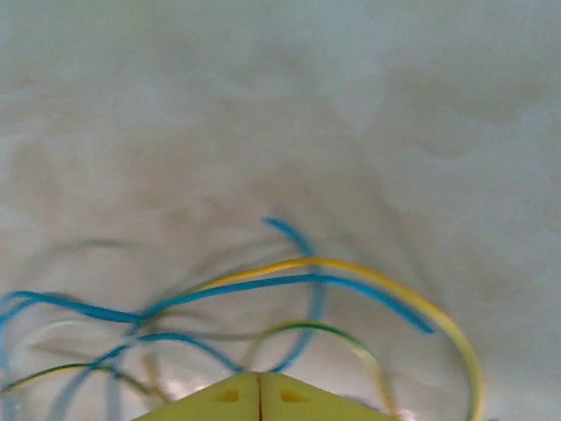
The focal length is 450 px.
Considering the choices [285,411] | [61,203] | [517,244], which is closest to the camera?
[285,411]

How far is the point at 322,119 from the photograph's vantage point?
11.2cm

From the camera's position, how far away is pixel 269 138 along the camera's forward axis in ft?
0.379

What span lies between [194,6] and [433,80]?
0.205 feet

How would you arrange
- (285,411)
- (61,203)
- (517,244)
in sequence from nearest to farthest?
(285,411)
(517,244)
(61,203)

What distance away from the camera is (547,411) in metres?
0.106

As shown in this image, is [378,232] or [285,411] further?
[378,232]

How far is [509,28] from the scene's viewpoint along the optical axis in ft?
0.332

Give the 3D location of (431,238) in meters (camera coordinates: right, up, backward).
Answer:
(0.036, -0.007, -0.109)

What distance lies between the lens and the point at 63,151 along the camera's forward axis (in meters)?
0.130

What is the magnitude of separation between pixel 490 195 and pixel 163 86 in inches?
3.39

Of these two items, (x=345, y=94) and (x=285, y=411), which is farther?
(x=345, y=94)

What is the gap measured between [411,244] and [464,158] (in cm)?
2.3

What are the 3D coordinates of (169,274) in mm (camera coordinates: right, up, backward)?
(-32, -18, -126)

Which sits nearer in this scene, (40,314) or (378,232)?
(378,232)

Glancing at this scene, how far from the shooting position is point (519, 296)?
0.106 meters

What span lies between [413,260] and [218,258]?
50mm

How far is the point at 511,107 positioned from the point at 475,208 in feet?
0.076

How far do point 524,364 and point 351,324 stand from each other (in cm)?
4.1

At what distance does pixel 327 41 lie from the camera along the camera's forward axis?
0.361 feet

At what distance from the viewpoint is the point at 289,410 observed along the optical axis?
0.238ft

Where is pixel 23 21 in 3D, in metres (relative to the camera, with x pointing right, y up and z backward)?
(-0.075, 0.056, -0.129)

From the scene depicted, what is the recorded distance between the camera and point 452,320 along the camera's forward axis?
0.359 feet
